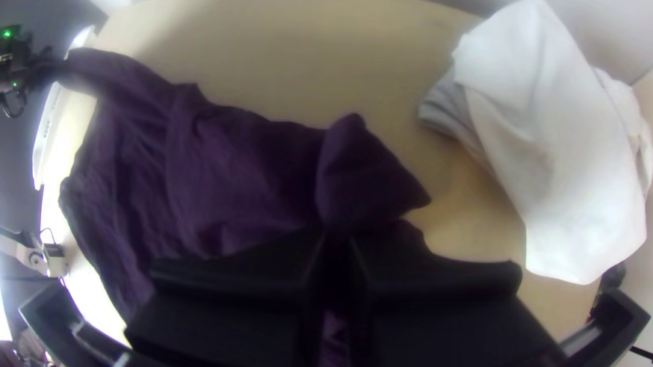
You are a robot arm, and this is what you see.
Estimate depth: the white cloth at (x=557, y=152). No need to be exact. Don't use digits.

fifteen centimetres

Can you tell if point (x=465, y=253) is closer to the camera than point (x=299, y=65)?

yes

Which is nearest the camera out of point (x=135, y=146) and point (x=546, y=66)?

point (x=546, y=66)

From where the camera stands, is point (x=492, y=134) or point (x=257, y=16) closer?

point (x=492, y=134)

